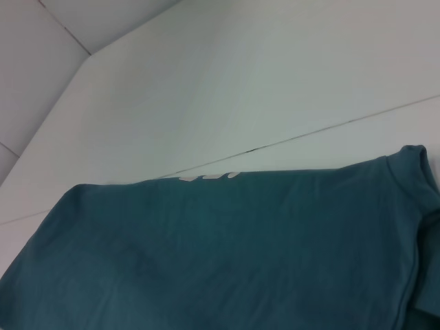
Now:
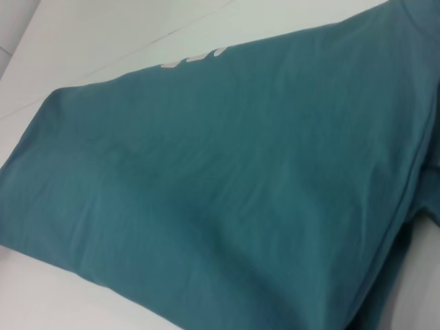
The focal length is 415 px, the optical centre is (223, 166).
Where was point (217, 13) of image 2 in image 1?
[224, 162]
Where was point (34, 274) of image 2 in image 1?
out of view
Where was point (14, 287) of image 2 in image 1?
out of view
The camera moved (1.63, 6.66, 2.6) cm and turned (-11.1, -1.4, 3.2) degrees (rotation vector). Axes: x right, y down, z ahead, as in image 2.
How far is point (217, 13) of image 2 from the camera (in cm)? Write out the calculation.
In image 1: (224, 162)
Lens distortion: small
Corrected for the turn = (224, 162) rotated by (11.1, 1.4, -3.2) degrees = (232, 80)
Parallax in y = 80 − 13 = 67 px
Pixels from centre = 80 − 166 = -86 px
Depth = (focal length × move down − pixels from centre × move ahead) ÷ parallax = (415 × 6.66 − (-86) × 2.6) ÷ 67 = (2763.9 − (-223.6)) ÷ 67 = 2987.5 ÷ 67 = 44.6 cm
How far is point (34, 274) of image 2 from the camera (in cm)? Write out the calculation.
In image 1: out of view, so can't triangulate
Depth ≈ 43.9 cm
